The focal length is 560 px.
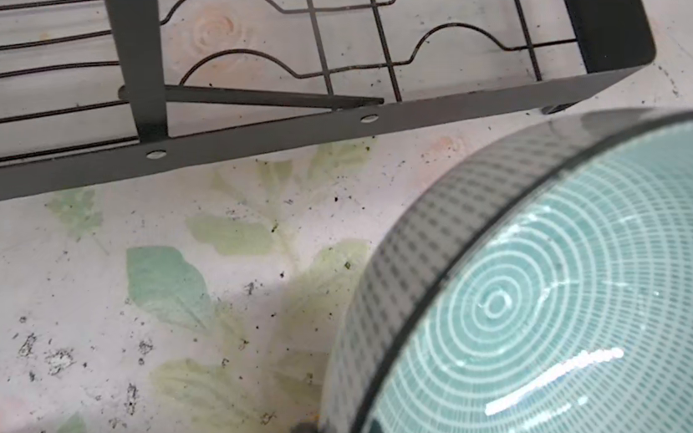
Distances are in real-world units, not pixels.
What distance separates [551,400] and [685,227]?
0.05m

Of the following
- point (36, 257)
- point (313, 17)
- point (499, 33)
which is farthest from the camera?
point (499, 33)

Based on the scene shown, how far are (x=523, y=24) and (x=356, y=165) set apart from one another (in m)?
0.14

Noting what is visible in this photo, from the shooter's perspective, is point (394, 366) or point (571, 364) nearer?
point (394, 366)

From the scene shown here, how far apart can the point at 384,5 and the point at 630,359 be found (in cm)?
23.6

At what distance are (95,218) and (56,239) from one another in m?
0.02

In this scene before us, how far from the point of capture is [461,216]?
8.6 centimetres

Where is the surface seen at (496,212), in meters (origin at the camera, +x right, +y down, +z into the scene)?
(0.021, -0.001, 0.080)

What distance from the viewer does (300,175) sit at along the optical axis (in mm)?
307

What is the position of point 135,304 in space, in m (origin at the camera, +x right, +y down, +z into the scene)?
(-0.103, 0.038, 0.280)

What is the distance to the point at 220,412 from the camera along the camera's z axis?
283 mm

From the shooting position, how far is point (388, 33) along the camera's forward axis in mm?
325

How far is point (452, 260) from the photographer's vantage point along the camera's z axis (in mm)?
80

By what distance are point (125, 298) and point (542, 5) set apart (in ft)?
0.98

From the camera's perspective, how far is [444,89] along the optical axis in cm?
33.0

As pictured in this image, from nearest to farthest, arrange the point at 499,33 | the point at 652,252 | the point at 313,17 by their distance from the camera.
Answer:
the point at 652,252 → the point at 313,17 → the point at 499,33

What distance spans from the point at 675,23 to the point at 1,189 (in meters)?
0.42

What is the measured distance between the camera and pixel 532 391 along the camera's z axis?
0.15 m

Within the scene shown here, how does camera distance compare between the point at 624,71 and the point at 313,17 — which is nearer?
the point at 624,71

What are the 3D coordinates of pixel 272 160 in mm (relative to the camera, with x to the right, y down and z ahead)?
(-41, -30, 305)

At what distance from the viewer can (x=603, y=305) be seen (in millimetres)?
145

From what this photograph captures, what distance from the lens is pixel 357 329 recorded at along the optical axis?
0.304 ft

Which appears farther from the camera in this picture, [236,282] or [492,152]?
[236,282]
